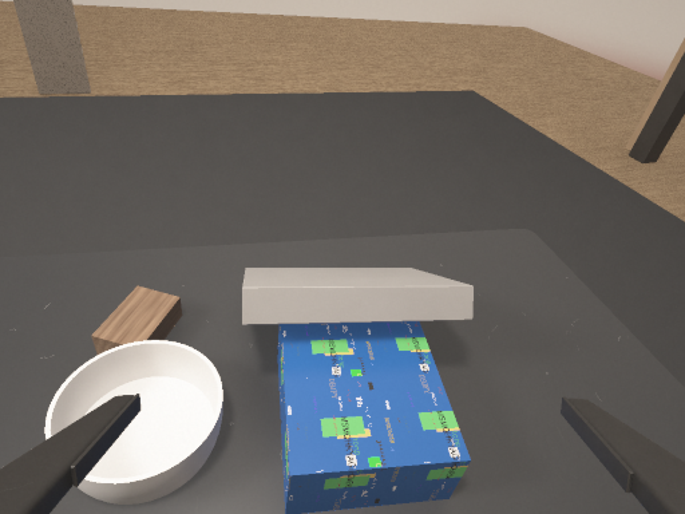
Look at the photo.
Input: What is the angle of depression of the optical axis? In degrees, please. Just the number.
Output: 38
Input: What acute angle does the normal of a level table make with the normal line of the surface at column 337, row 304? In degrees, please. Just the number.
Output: 56
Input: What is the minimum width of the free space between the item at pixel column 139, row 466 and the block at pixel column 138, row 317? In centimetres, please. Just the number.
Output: 0.5
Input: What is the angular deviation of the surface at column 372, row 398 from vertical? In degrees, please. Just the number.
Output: 90
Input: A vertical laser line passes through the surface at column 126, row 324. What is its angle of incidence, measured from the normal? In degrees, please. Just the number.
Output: 0
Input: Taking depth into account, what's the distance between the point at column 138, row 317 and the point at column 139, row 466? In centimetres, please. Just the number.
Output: 9.6
